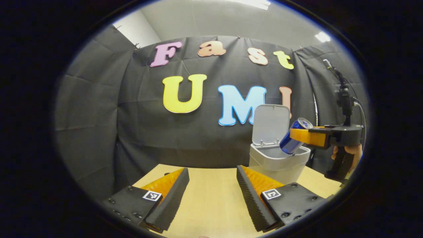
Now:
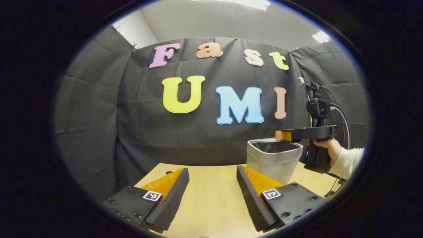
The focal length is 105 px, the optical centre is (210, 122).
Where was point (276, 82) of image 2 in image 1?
[281, 81]
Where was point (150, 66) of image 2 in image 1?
[152, 65]
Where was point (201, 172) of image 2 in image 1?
[201, 173]
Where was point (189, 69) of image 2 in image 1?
[190, 68]
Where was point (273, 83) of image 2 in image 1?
[278, 83]
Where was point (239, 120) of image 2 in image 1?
[242, 121]
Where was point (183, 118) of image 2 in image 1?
[184, 118]
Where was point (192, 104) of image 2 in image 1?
[193, 104]
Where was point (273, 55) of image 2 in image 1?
[277, 54]
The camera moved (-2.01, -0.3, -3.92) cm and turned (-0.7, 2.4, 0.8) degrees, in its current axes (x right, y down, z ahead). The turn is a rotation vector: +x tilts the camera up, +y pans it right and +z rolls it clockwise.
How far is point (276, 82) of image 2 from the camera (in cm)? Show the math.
Match in image 1: (281, 81)
Lens distortion: too large to triangulate
Depth ≈ 77.1 cm
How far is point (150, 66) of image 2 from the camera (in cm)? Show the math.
Match in image 1: (152, 65)
Lens distortion: too large to triangulate
Depth ≈ 74.5 cm
